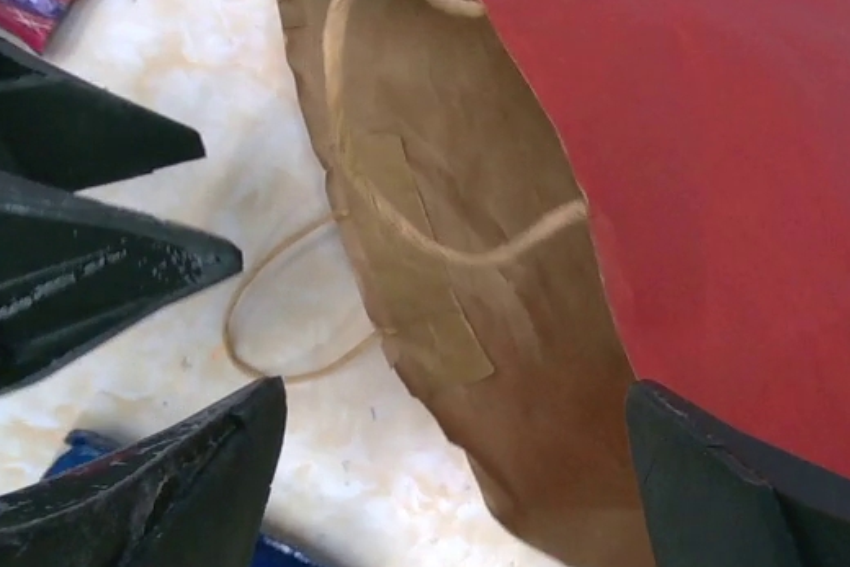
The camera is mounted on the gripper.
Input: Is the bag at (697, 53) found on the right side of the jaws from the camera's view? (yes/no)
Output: yes
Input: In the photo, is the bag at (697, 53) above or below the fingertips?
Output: In the photo, the bag at (697, 53) is above the fingertips.
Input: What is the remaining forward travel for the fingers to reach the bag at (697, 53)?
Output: Estimated 0.136 m.
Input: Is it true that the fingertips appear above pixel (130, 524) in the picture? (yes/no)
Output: Yes.
